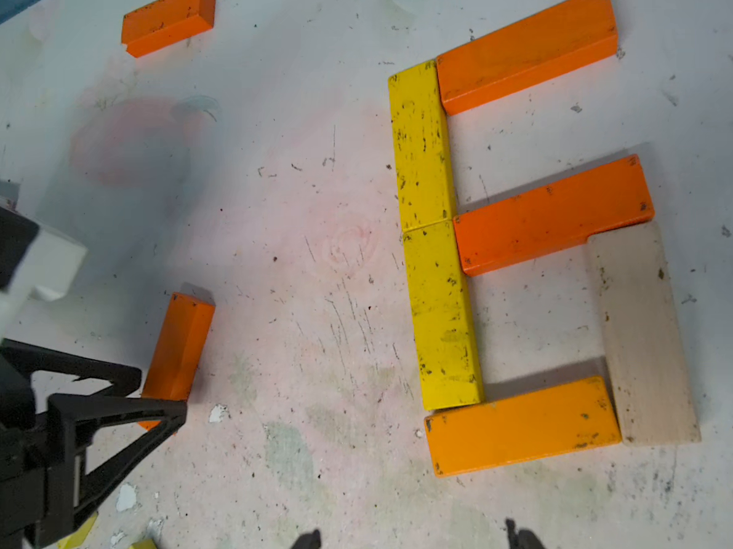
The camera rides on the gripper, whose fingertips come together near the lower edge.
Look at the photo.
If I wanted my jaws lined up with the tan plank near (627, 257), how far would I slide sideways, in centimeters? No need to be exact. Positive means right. 10
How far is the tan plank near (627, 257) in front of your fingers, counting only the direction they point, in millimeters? 115
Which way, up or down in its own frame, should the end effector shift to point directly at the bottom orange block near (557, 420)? down
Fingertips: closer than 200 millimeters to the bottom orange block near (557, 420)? Yes
